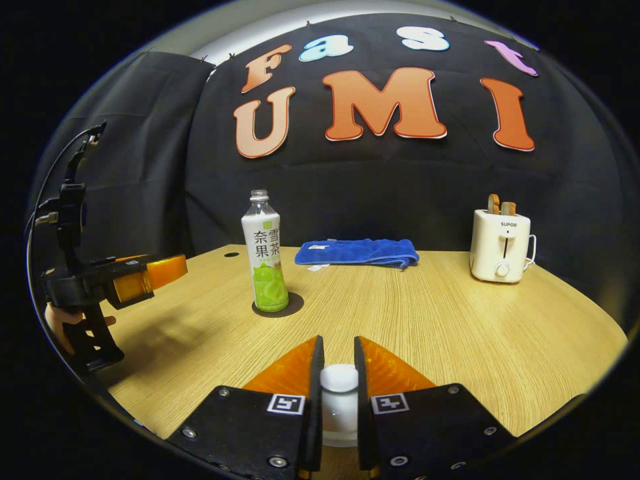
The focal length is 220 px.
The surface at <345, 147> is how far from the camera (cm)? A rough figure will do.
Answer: Roughly 61 cm from the viewpoint.
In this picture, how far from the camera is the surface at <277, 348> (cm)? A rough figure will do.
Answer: 23 cm or so.
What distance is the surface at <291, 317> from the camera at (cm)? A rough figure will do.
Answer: It's about 31 cm away.
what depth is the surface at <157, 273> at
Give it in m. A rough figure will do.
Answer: Depth: 0.17 m.
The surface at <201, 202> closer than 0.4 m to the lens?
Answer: no
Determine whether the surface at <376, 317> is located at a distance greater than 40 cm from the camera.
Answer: no
